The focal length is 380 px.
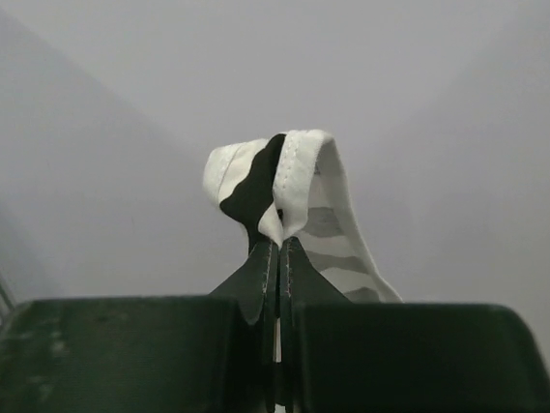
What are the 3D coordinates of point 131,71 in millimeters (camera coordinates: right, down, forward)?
(-168, -159, 446)

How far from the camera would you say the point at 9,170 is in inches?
23.63

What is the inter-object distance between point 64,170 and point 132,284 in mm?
212

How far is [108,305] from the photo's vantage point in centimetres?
3.5

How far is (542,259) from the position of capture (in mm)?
381

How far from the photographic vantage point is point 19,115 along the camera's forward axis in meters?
0.539

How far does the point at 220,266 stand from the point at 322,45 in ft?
1.085

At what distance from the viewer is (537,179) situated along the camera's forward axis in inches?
13.66

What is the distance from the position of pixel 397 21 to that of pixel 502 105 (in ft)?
0.395

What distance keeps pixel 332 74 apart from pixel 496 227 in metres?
0.230

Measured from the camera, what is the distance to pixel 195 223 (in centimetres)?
52.6

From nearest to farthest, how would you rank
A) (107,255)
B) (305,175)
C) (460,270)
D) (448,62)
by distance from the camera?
(305,175) → (448,62) → (460,270) → (107,255)

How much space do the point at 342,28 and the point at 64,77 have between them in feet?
1.177

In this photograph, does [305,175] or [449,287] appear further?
[449,287]

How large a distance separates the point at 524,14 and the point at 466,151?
122 mm

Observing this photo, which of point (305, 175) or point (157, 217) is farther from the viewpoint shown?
point (157, 217)

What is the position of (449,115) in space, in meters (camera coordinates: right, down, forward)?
(0.165, -0.086, 0.348)

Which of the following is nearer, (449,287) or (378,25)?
(378,25)

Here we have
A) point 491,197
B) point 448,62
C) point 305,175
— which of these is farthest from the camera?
point 491,197

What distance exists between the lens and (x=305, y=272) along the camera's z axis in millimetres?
104

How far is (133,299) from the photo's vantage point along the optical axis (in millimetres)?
36

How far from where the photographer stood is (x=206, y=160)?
46.9 cm

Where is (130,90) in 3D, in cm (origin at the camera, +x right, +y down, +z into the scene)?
(-17.6, -14.1, 46.0)
